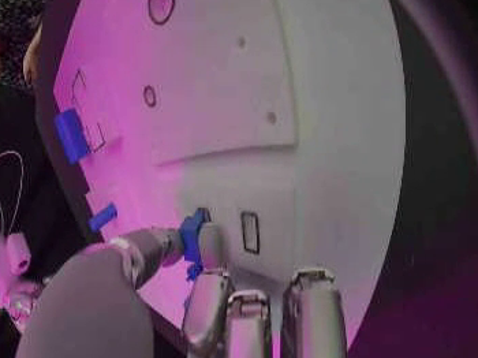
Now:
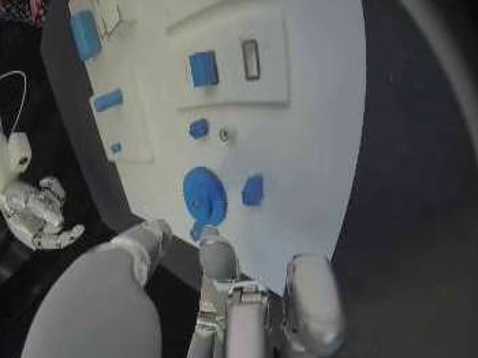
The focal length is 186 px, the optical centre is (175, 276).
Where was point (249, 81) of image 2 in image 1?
[247, 252]
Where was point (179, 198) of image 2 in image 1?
[181, 308]
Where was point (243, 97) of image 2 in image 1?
[242, 263]
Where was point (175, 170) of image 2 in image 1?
[175, 286]
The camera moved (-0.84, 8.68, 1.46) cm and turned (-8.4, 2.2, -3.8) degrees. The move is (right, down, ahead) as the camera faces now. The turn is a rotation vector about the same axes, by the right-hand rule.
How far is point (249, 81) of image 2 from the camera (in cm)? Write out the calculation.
Same point in image 1: (247, 252)
Lens distortion: too large to triangulate
Estimated depth ≈ 10.0 cm
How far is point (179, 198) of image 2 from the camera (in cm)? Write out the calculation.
Same point in image 1: (181, 308)
Lens distortion: too large to triangulate
Estimated depth ≈ 25.9 cm
